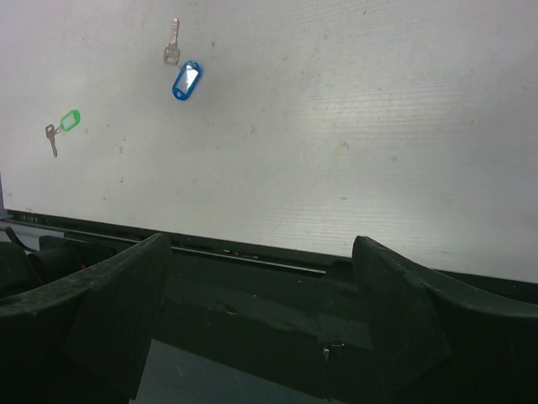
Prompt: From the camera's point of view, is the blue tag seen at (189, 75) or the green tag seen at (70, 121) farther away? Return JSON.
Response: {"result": "green tag"}

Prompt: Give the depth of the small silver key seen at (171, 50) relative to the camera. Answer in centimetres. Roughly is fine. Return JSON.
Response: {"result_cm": 39}

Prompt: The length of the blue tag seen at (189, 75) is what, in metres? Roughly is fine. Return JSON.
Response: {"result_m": 0.05}

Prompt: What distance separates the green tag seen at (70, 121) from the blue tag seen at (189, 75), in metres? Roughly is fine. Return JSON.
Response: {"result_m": 0.25}

